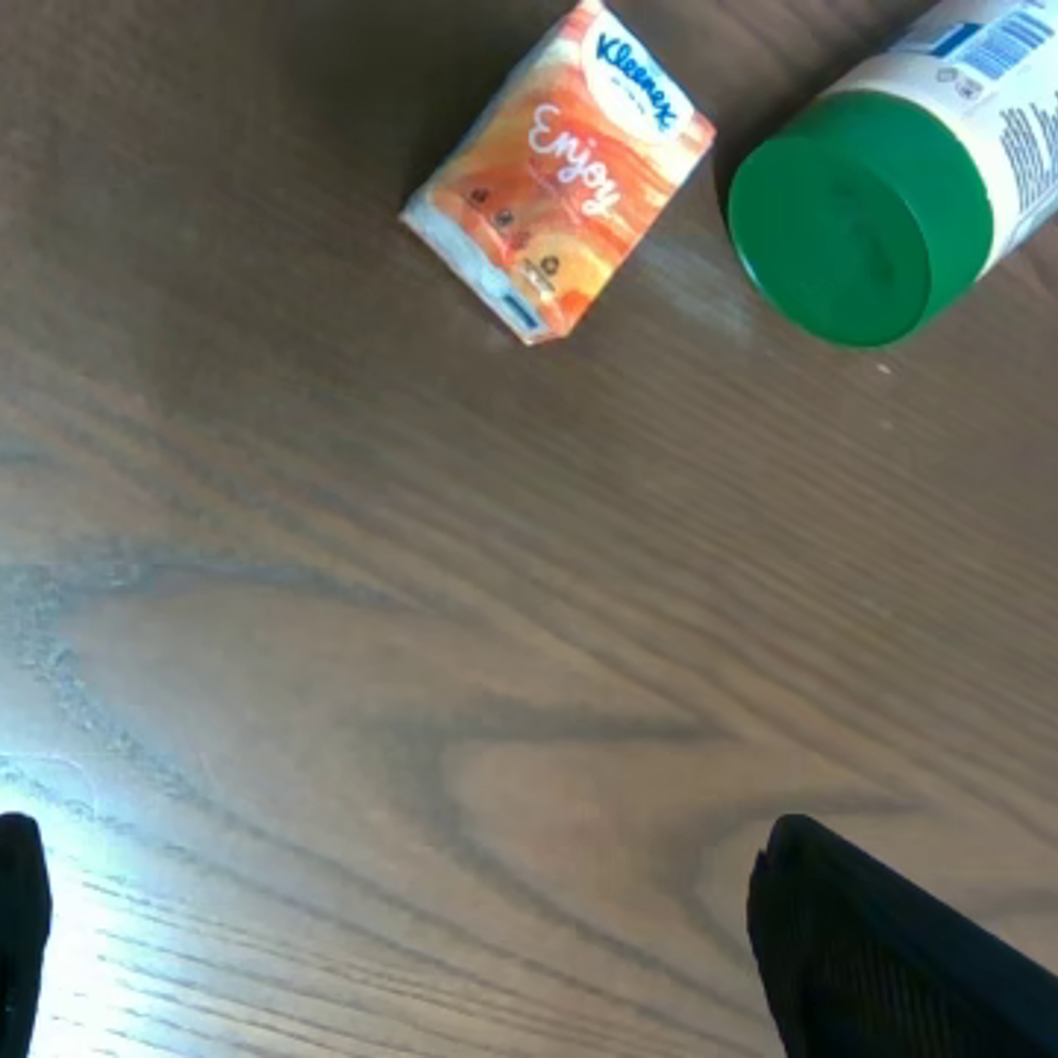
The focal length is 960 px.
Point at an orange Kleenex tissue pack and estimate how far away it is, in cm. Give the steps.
Location: (536, 210)
Opposite edges: (473, 286), (655, 63)
Span in the image = sqrt((655 - 473)^2 + (286 - 63)^2) = 288 px
Physical span: about 7.5 cm
Depth = focal length * physical span / span in the image = 960 * 7.5 / 288 = 25.0 cm
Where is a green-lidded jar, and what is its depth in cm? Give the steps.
Location: (947, 148)
Opposite edges: (859, 69), (1008, 251)
Span in the image = sqrt((1008 - 859)^2 + (251 - 69)^2) = 235 px
Physical span: about 6.1 cm
Depth = focal length * physical span / span in the image = 960 * 6.1 / 235 = 24.9 cm
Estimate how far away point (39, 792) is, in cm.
24.0
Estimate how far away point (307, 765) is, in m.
0.260
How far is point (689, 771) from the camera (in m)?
0.295
